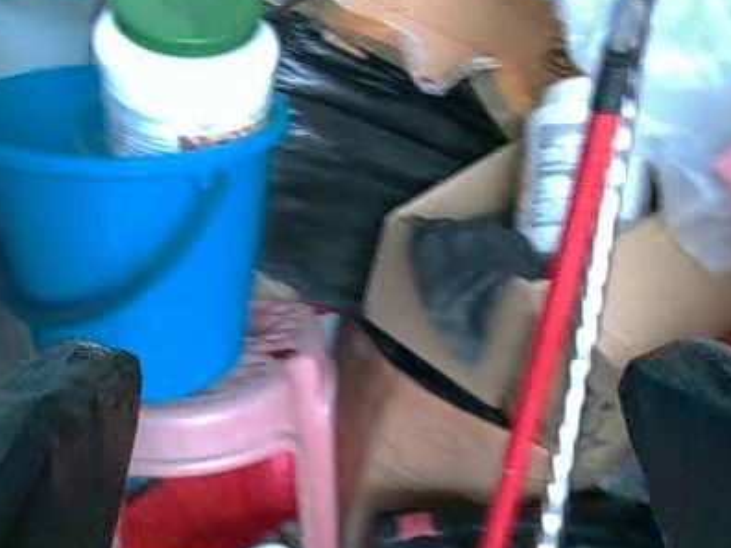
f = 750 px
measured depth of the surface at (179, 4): 55.2 cm
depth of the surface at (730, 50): 64.2 cm
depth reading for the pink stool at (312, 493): 79.9 cm
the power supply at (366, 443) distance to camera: power supply not visible
